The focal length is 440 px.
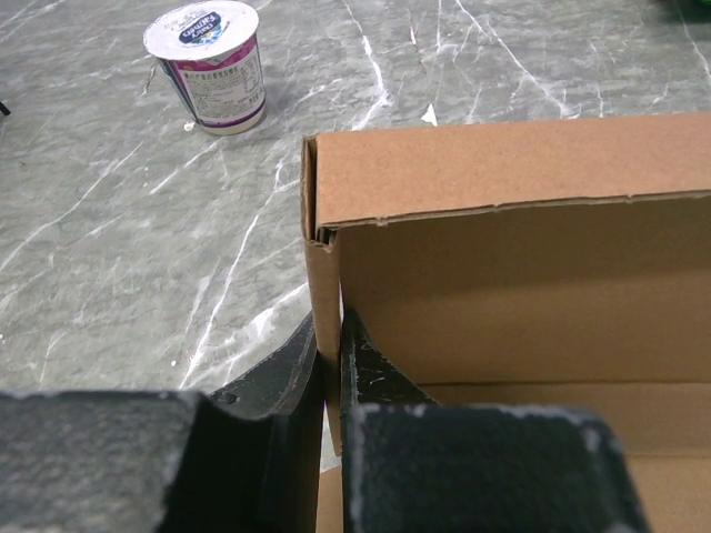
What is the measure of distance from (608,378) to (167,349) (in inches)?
7.94

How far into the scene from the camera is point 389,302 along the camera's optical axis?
0.476ft

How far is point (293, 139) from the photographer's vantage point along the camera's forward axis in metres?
0.304

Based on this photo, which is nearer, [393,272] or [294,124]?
[393,272]

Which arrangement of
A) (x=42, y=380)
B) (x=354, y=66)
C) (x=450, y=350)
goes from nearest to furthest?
(x=450, y=350) → (x=42, y=380) → (x=354, y=66)

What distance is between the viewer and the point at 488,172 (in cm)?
8.4

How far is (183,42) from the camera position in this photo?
10.61 inches

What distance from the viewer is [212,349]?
217 millimetres

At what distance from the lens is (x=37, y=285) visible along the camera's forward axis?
0.248 meters

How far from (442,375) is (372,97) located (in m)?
0.230

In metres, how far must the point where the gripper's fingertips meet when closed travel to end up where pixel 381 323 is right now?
0.016

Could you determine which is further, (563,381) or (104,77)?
(104,77)

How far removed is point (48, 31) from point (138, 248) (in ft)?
1.074

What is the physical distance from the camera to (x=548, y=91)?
315 millimetres

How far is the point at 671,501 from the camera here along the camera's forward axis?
0.530ft

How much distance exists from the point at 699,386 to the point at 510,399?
3.00 inches

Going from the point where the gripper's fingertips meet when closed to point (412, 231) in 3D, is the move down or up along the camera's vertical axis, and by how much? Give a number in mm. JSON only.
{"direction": "up", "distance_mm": 29}

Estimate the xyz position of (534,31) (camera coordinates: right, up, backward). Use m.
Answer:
(0.152, 0.200, -0.361)

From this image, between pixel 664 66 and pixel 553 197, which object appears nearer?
pixel 553 197

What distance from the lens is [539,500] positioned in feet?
0.097

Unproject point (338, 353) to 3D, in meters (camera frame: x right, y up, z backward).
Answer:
(-0.004, -0.020, -0.105)

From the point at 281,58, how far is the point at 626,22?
0.289m

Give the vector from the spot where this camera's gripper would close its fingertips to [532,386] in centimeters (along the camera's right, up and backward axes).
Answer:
(7.9, -3.0, -2.7)

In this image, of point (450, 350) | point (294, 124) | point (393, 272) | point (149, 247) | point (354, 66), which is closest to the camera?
point (393, 272)

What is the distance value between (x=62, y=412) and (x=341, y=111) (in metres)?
0.312

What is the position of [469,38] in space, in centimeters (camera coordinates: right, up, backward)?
(9.7, 19.4, -36.2)

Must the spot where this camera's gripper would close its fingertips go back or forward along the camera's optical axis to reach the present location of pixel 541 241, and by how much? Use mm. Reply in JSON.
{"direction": "back", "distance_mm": 25}
